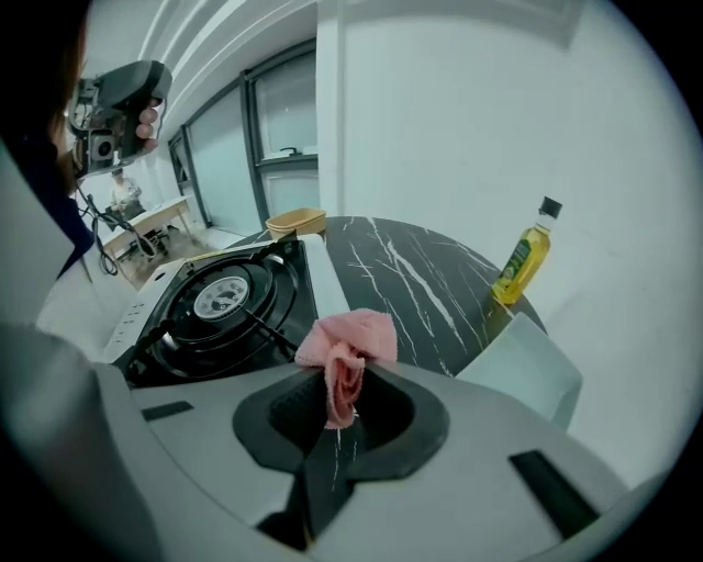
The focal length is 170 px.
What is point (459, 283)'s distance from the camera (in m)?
0.311

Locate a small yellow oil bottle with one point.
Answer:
(521, 258)

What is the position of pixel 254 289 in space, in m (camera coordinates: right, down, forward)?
(-0.110, 0.014, 0.178)

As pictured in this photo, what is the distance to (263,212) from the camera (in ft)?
4.967

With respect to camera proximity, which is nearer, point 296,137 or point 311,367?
point 311,367

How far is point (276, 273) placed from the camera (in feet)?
0.632

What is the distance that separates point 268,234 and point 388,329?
0.506 meters

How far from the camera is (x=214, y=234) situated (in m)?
2.199

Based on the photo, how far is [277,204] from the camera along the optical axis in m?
1.487

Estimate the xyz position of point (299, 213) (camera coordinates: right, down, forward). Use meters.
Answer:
(-0.165, -0.213, 0.523)

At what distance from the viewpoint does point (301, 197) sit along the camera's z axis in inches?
51.70

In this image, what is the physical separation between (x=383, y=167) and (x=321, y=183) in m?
0.335

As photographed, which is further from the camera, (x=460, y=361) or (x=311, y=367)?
(x=460, y=361)

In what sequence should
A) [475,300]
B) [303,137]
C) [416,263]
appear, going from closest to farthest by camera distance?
[475,300], [416,263], [303,137]

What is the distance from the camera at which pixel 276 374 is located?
7.4 centimetres

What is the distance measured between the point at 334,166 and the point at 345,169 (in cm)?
5.9

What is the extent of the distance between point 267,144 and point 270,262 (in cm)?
159.4

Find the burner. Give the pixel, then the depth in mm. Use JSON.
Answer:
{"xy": [225, 291], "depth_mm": 182}

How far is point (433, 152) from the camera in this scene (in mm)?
539
